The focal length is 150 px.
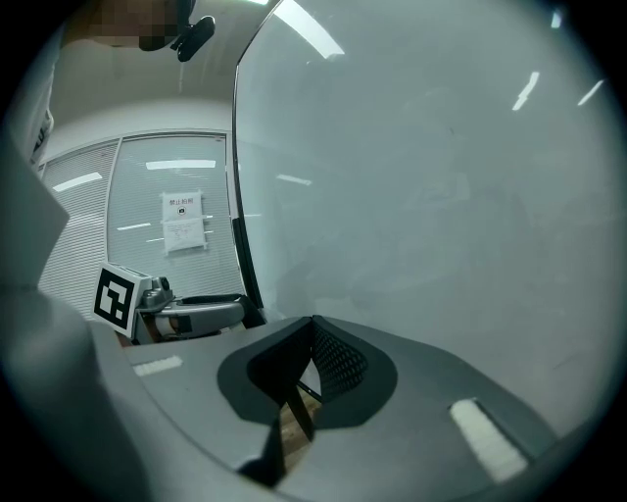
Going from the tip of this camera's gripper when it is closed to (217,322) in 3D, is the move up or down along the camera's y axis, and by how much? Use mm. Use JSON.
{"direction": "down", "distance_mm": 30}

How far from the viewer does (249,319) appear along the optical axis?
17.5 centimetres

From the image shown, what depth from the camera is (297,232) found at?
0.148 meters

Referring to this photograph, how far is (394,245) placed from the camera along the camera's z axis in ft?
0.272

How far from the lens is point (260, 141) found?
0.577 feet

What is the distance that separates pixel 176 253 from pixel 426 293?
4.474ft

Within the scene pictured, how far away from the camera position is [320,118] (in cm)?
10.1

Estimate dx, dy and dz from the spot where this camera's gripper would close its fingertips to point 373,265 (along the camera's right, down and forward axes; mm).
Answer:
(47, -41, -12)

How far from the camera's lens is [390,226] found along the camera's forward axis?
83 mm

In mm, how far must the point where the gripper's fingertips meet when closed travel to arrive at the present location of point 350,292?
40

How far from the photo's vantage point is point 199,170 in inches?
39.92

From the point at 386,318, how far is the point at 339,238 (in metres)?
0.067

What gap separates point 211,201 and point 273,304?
126.5 centimetres

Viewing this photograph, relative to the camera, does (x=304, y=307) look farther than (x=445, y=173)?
Yes

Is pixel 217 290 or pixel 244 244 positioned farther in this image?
pixel 217 290

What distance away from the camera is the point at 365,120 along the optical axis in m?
0.077

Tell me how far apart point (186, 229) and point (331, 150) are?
1.304 metres

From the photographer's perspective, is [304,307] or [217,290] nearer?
[304,307]

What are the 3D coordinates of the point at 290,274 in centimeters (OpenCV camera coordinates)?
(-2.8, 3.1, 17.1)

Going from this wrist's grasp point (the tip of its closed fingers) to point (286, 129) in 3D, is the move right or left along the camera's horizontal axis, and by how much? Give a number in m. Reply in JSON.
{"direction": "left", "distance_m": 0.023}

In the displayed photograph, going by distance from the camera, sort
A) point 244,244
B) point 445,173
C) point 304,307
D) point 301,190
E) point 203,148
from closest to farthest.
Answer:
point 445,173
point 301,190
point 304,307
point 244,244
point 203,148

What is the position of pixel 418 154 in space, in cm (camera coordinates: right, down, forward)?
(5.6, -5.0, 6.2)

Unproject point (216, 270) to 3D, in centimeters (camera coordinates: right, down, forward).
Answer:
(-78.3, 17.6, 104.7)

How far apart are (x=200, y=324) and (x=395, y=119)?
0.235m

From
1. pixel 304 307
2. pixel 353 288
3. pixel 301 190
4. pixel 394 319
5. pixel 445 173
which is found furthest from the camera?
pixel 304 307

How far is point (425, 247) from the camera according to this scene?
0.229 ft

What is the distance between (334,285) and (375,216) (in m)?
0.067
